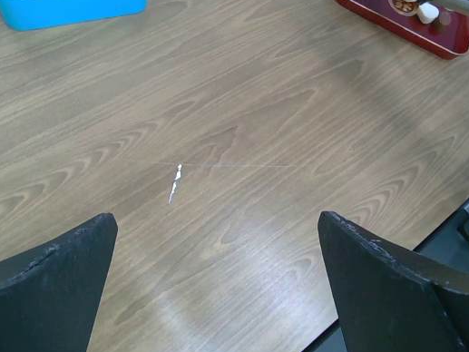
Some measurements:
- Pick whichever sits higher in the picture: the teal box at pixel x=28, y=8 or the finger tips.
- The teal box at pixel x=28, y=8.
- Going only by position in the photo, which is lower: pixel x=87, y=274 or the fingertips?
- Pixel x=87, y=274.
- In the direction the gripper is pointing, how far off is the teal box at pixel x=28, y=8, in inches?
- 13.4 in.
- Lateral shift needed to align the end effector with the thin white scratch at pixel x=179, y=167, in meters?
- 0.046 m to the left.
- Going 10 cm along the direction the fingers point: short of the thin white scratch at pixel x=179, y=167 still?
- Yes.
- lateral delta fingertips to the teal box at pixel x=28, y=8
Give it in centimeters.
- 22.4 cm to the left.
